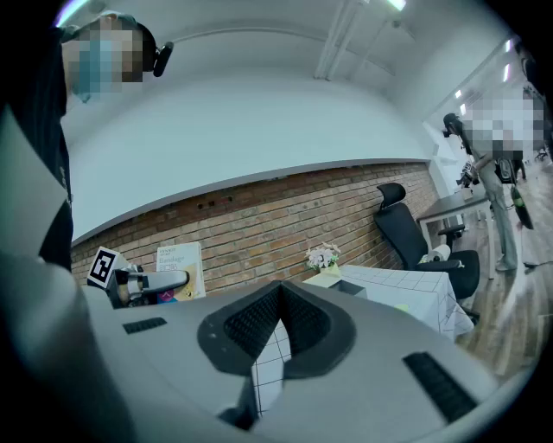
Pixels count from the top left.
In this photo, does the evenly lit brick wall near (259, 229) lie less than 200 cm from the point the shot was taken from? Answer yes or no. Yes.
